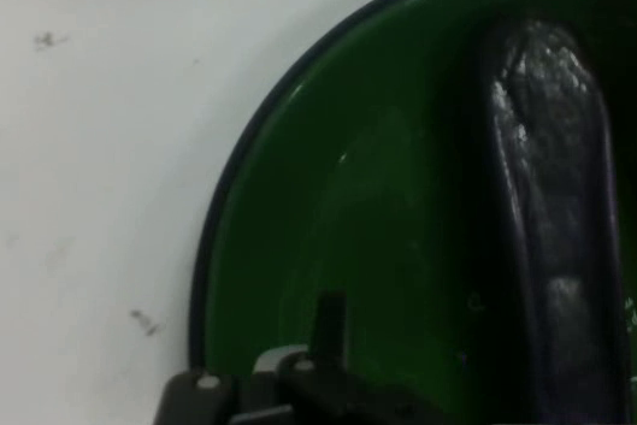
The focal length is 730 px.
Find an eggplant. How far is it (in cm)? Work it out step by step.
Position in the image: (547, 124)
Edge pixels: (502, 229), (617, 217)
Apparent size = sqrt((617 - 502)^2 + (229 - 217)^2) = 116 px
Real size: about 3.4 cm
Distance = focal length * real size / apparent size = 730 * 3.4 / 116 = 21.4 cm
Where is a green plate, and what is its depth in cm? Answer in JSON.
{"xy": [352, 190], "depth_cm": 24.4}
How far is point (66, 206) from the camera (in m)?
0.24
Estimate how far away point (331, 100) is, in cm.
23.8
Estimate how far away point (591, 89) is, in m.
0.22
